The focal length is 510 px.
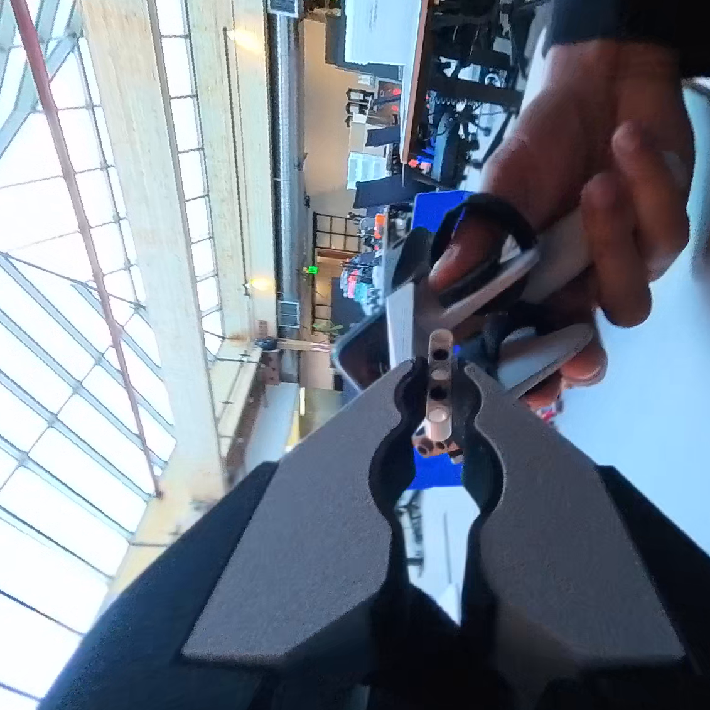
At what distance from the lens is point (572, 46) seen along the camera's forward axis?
24.3 cm

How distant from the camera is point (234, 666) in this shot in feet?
0.202

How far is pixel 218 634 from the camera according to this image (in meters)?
0.066

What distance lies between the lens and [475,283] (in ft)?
0.597

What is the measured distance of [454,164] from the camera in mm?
3210

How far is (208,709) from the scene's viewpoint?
0.187 feet

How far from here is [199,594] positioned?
72mm

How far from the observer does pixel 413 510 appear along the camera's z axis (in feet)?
3.698

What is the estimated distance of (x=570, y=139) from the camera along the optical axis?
218 mm
